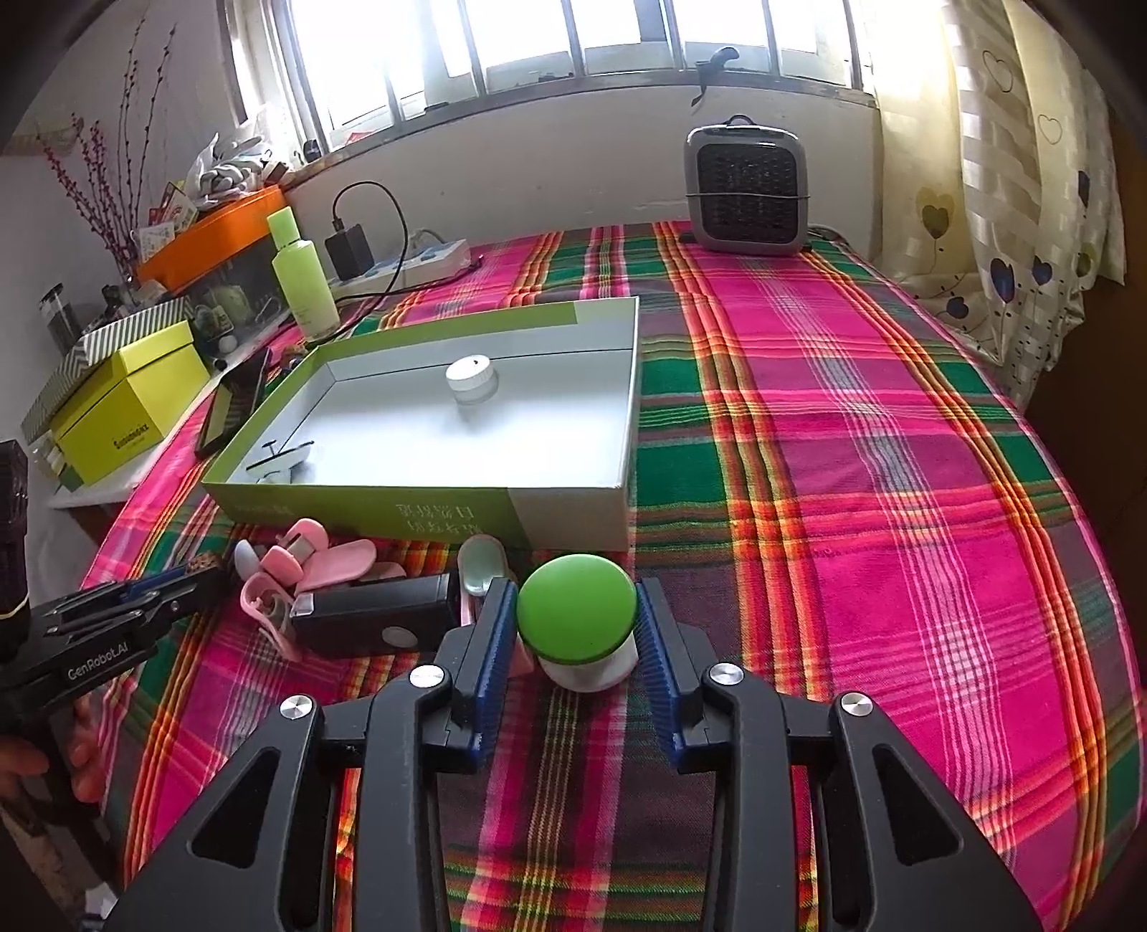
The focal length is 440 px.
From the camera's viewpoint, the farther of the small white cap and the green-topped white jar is the small white cap.
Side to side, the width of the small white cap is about 1.0 inches.
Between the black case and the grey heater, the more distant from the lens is the grey heater.
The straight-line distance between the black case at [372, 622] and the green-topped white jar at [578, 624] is 2.9 inches.
